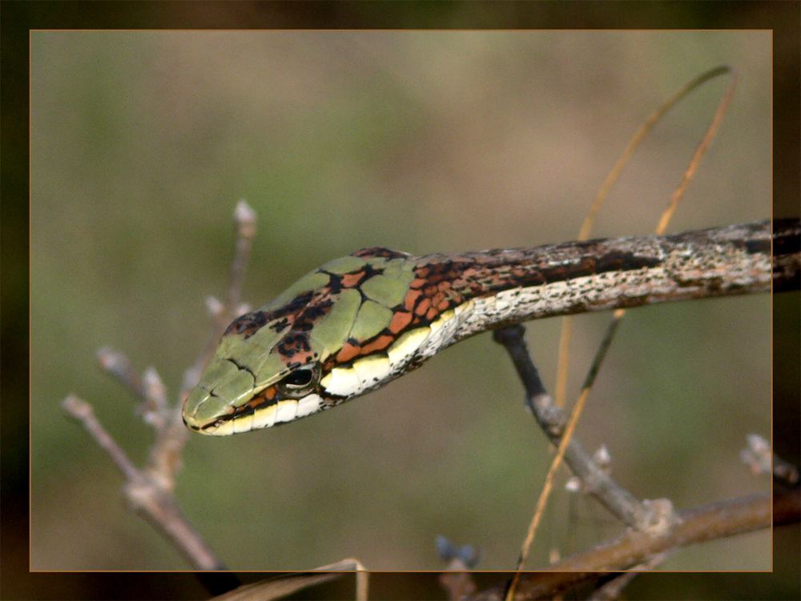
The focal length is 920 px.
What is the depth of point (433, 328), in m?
0.115
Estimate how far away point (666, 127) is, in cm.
14.6
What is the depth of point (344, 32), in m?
0.140
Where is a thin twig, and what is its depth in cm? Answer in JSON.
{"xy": [168, 419], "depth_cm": 12.7}
